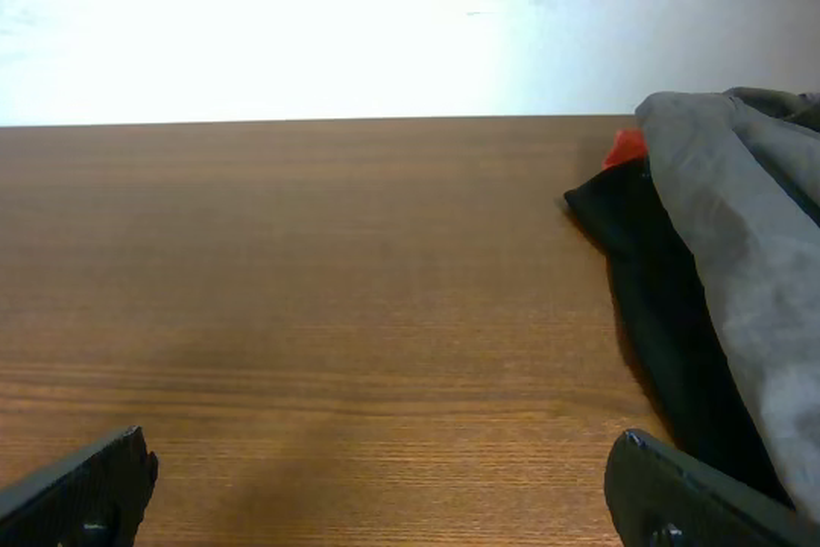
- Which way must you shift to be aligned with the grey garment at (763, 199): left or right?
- My answer: right.
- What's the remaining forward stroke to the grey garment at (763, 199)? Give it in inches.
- 8.2 inches more.
